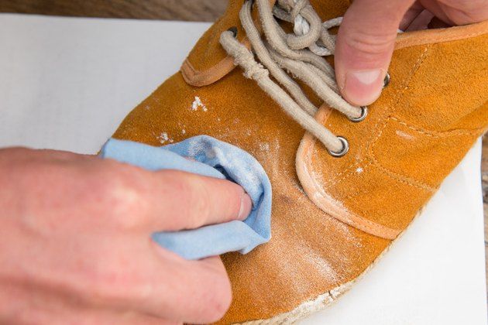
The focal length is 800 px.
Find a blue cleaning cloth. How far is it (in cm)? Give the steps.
Location: (208, 166)
Edge pixels: (111, 138), (269, 239)
Apparent span = sqrt((269 - 111)**2 + (239 - 138)**2) = 188 px
True span ~ 7.8 cm
Distance = focal length * true span / apparent span = 800 * 7.8 / 188 = 33.2 cm
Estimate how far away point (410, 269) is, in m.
0.415
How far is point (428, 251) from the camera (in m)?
0.419
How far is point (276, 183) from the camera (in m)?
0.363
